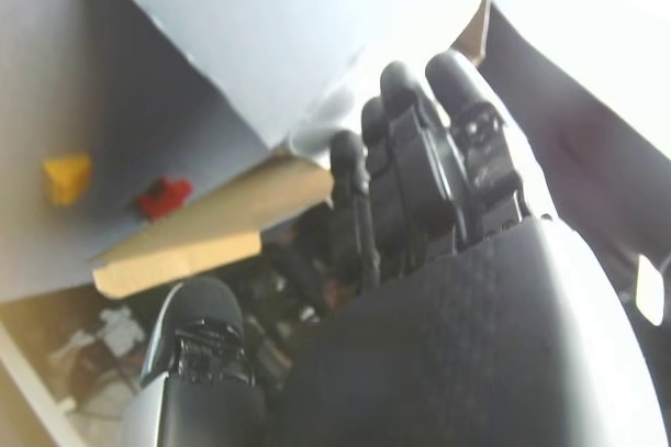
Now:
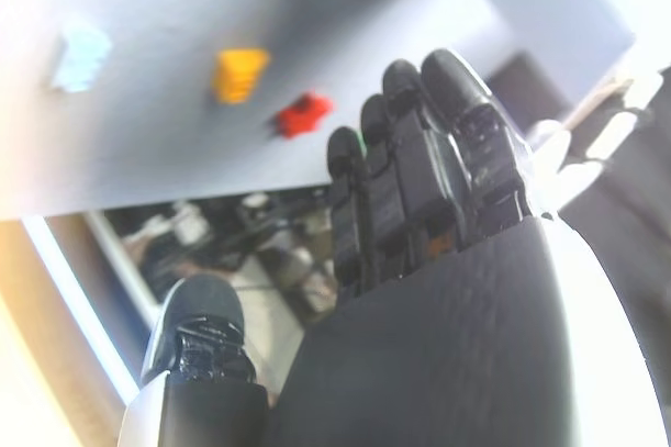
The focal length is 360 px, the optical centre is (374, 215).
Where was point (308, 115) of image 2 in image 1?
[167, 198]
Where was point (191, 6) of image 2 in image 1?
out of view
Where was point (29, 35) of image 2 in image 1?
out of view
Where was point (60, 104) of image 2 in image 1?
out of view
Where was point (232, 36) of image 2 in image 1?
[49, 151]
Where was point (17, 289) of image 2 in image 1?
out of view
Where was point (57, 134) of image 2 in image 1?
out of view
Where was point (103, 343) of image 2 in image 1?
out of view
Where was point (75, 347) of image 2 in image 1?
out of view
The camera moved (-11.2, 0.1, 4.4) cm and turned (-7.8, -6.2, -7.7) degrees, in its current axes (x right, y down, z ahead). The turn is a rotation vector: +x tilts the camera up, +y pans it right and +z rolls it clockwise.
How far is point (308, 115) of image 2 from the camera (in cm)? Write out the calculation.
In image 1: (167, 198)
Lens distortion: small
Corrected for the turn = (167, 198) rotated by (7.8, 6.2, 7.7) degrees = (219, 126)
Disparity in x = 219 - 308 = -89 px
Pixels from centre = 219 - 374 = -155 px
Depth = (focal length * move right - pixels from centre * move ahead) / disparity = (360 * (-11.2) - (-155) * 4.4) / (-89) = (-4032 - (-682)) / (-89) = -3350 / (-89) = 37.6 cm
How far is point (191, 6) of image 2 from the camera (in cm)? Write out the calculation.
In image 1: out of view, so can't triangulate
Estimated depth: about 20.2 cm
